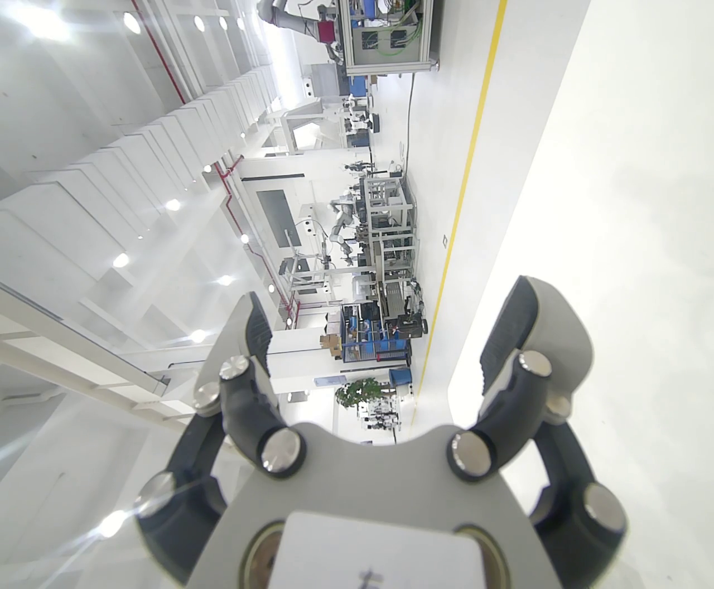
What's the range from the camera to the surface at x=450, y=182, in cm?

248.3cm

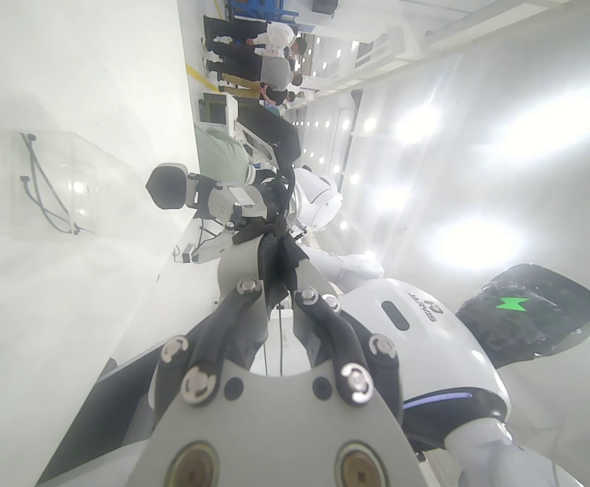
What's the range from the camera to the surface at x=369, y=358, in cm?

6.7cm

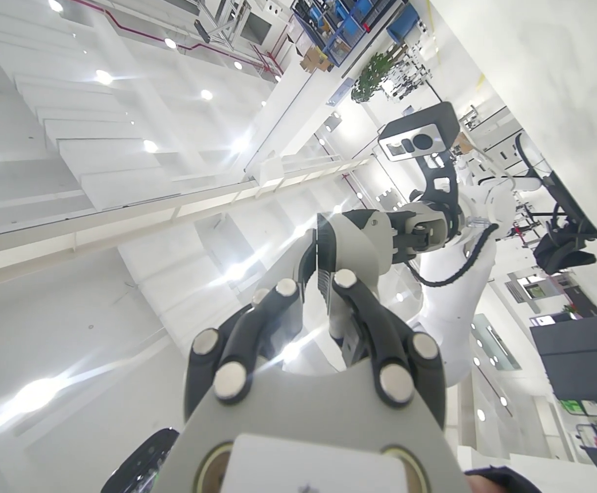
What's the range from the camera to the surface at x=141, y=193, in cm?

375.8cm

